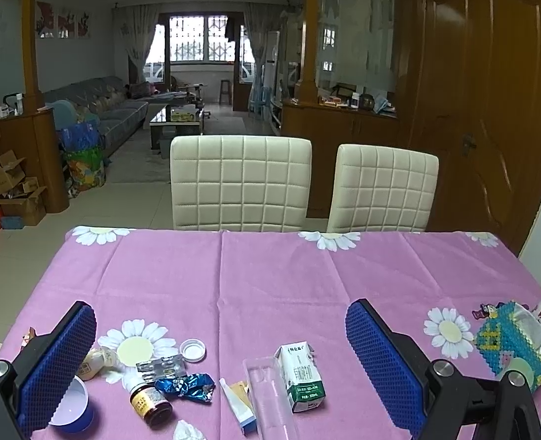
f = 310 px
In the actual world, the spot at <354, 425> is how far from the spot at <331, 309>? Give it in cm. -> 23.9
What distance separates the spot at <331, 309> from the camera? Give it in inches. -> 22.1
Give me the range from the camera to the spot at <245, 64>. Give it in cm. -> 526.5
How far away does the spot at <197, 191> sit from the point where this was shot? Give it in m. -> 0.820
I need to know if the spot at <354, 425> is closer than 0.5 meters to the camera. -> yes
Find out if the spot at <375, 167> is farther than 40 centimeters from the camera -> yes
